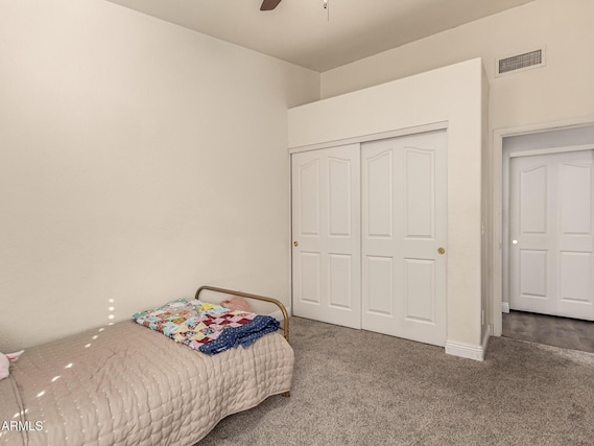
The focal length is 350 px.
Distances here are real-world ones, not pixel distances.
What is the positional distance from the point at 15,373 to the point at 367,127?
323 centimetres

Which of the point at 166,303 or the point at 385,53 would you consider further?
the point at 385,53

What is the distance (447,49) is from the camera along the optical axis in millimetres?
3452

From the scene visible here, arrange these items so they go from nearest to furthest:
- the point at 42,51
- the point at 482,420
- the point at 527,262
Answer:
the point at 482,420, the point at 42,51, the point at 527,262

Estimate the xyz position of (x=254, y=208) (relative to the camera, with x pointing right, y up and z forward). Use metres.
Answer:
(-0.46, 0.16, 3.76)

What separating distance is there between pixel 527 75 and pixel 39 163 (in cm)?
394

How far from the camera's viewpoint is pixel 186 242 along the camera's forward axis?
126 inches

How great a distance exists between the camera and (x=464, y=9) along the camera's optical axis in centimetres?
308

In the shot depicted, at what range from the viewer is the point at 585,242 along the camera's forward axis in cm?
396

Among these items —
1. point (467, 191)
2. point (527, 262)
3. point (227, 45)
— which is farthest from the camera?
point (527, 262)

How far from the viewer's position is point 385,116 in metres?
3.35

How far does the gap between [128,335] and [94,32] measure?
2.24m

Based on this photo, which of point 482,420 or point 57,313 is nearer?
point 482,420

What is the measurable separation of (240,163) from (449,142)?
1996mm

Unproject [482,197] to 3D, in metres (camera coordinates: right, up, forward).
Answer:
(1.59, 0.21, 2.97)

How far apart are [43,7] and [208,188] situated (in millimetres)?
1726

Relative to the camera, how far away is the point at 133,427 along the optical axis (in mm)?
1600

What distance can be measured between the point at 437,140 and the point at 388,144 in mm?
478

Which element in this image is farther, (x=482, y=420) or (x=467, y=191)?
(x=467, y=191)

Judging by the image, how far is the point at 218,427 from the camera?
2.10 m

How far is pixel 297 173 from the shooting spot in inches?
162

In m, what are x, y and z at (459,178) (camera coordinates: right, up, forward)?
(1.38, 0.38, 2.94)

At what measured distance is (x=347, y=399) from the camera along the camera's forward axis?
7.61 feet
